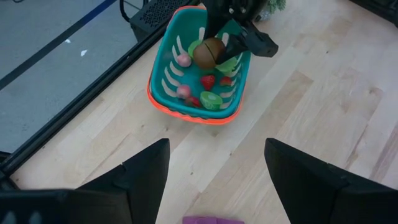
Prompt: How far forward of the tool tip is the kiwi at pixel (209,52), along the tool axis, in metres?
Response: 0.295 m

